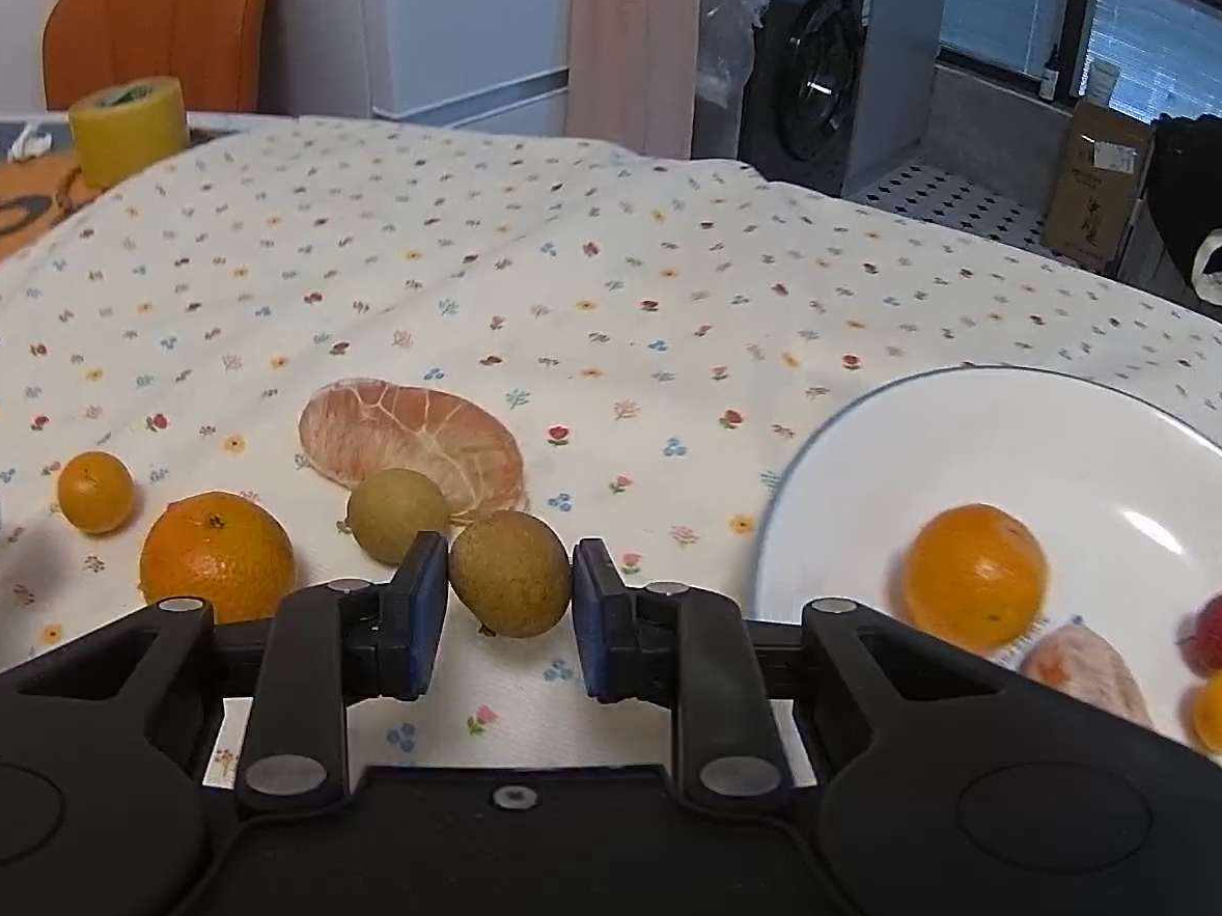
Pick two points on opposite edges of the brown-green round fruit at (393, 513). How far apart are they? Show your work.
Physical size ≈ 2.6 cm
Edge pixels: (356, 537), (437, 486)
Apparent size = sqrt((437 - 356)^2 + (537 - 486)^2) = 96 px
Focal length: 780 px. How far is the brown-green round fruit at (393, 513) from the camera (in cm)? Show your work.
Distance from the camera = focal length * physical size / apparent size = 780 * 2.6 / 96 = 21.1 cm
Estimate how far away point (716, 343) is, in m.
0.283
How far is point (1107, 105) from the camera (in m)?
1.779
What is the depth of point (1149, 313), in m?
0.314
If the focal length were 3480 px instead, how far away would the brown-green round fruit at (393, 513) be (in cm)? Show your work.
Distance from the camera = focal length * physical size / apparent size = 3480 * 2.6 / 96 = 94.2 cm
